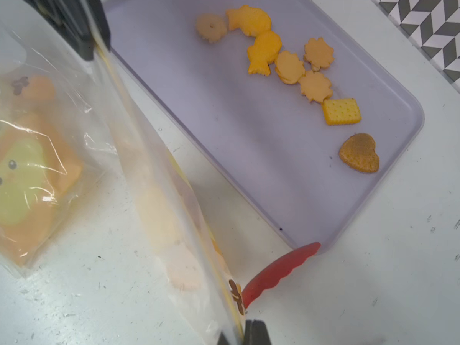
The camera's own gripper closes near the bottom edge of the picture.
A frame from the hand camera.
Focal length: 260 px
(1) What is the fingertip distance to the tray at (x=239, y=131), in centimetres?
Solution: Something like 24 cm.
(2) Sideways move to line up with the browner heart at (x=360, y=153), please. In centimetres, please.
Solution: Something like 16 cm right.
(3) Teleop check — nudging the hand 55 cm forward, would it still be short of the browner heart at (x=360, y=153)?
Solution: No
